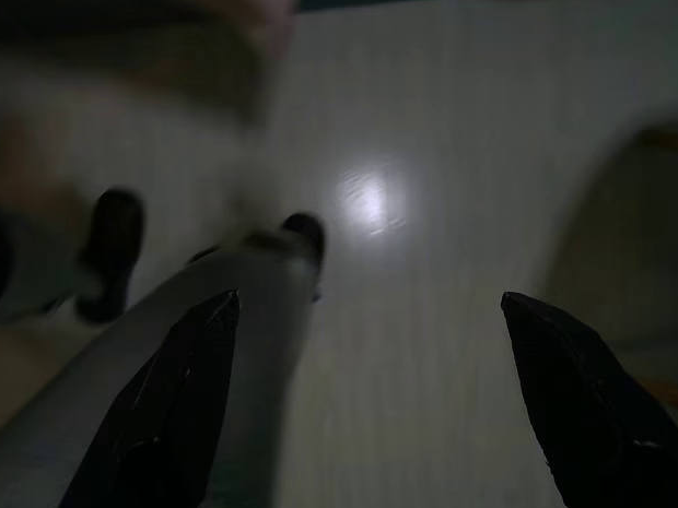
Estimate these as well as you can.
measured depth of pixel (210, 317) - 3.8 in.
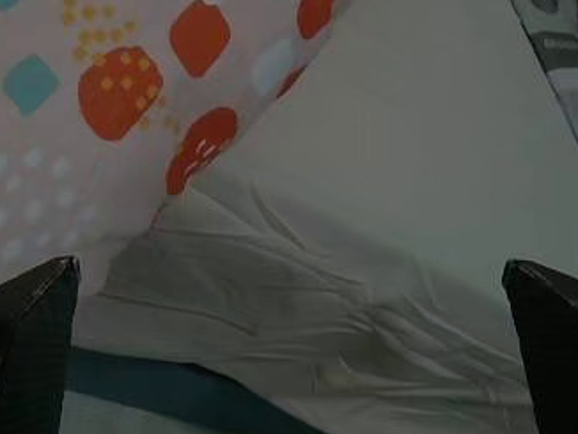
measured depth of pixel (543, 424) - 4.1 in.
